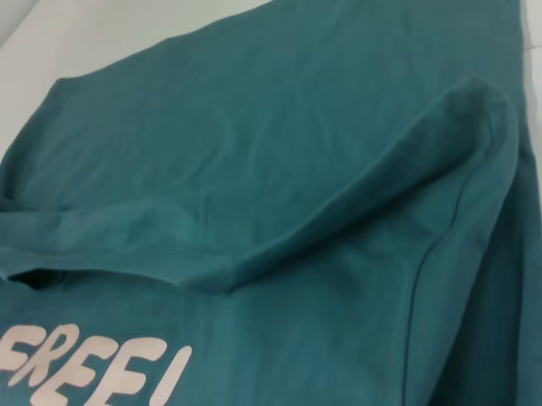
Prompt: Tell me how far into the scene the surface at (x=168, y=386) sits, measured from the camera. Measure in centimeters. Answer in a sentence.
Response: The surface at (x=168, y=386) has a depth from the camera of 28.2 cm.

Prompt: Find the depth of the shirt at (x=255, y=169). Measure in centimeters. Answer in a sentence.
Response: Measured from the camera, the shirt at (x=255, y=169) is 37.1 cm away.

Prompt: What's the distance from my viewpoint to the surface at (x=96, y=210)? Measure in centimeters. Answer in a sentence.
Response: Seen from the camera, the surface at (x=96, y=210) lies at a depth of 43.9 cm.

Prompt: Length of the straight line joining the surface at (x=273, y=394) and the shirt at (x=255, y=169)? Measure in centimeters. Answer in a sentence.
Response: distance from the surface at (x=273, y=394) to the shirt at (x=255, y=169) is roughly 17.0 cm

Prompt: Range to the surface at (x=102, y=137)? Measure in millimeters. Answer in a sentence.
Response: The estimated depth of the surface at (x=102, y=137) from the camera is 527 mm.

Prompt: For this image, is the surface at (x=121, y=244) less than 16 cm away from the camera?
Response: no

